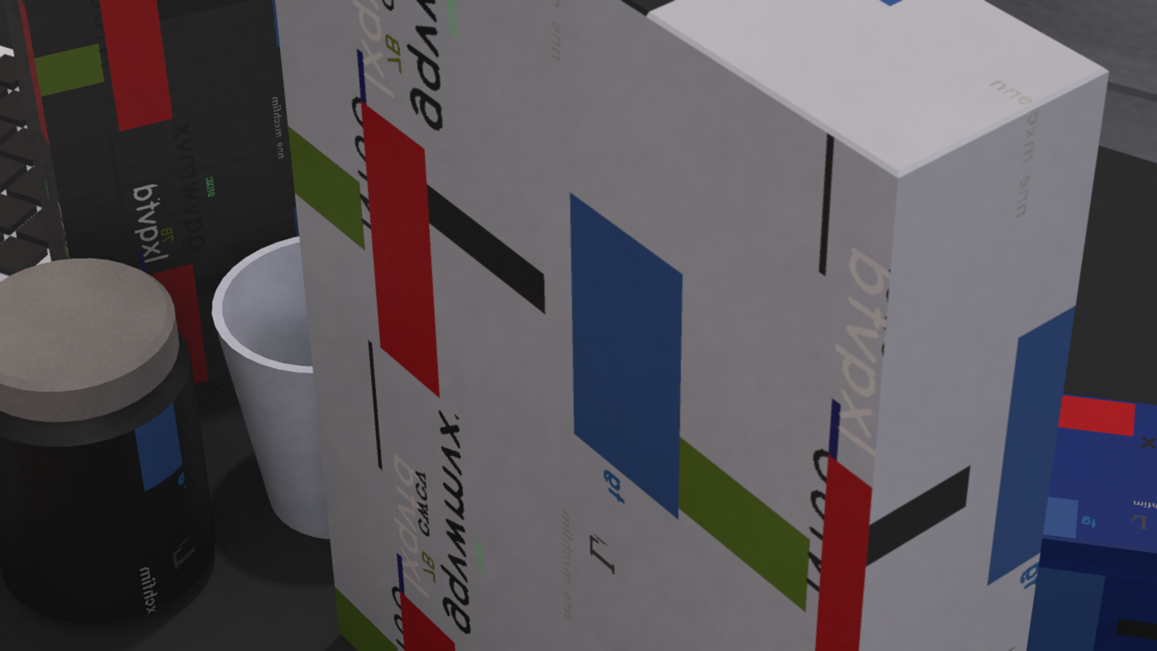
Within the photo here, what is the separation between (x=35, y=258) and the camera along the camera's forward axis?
2.868ft

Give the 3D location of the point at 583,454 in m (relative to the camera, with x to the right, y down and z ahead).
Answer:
(0.001, 0.030, 0.581)

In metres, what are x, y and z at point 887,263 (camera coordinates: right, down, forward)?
(0.056, -0.011, 0.457)

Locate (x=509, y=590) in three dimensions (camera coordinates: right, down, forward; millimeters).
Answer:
(-18, 68, 644)

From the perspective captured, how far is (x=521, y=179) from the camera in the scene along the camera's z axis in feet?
1.812

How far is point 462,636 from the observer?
680 mm

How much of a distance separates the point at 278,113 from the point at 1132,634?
0.997ft

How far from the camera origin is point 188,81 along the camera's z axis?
0.762m

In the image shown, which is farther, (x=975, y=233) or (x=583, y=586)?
(x=583, y=586)

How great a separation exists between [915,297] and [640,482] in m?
0.117

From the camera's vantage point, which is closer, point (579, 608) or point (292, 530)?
point (579, 608)

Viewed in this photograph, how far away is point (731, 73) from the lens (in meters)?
0.472

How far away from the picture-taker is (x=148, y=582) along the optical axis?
0.745 m

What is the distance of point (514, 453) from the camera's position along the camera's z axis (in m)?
0.610

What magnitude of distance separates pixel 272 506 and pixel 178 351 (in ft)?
0.270

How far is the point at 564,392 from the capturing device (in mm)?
576

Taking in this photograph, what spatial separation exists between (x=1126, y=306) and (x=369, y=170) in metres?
0.358

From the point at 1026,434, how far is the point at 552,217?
4.44 inches

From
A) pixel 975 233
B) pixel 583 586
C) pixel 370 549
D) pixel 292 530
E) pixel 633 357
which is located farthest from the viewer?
pixel 292 530

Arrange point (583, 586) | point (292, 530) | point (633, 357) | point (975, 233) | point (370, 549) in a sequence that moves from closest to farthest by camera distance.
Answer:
point (975, 233) → point (633, 357) → point (583, 586) → point (370, 549) → point (292, 530)

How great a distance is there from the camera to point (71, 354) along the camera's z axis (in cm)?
70.5

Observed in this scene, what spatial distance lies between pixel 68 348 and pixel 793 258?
0.294 m
